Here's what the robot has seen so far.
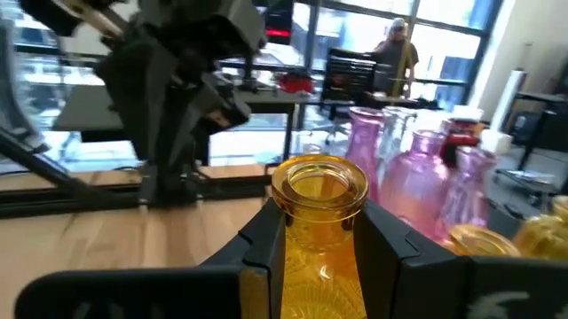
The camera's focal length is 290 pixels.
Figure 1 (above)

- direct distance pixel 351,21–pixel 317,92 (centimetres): 171.9
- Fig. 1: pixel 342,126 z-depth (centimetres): 346.6
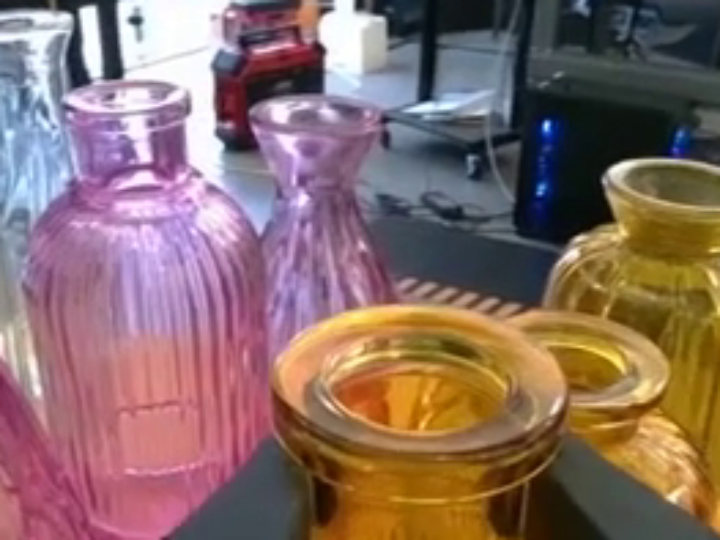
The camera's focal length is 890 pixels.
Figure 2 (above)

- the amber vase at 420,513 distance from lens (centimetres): 8.9
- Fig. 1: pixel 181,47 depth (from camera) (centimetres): 23.1
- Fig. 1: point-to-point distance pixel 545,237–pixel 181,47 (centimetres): 30.3
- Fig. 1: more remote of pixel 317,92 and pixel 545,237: pixel 317,92
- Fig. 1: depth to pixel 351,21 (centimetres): 369.5
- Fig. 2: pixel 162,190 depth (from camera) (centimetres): 21.4
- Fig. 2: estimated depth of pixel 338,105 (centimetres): 26.9
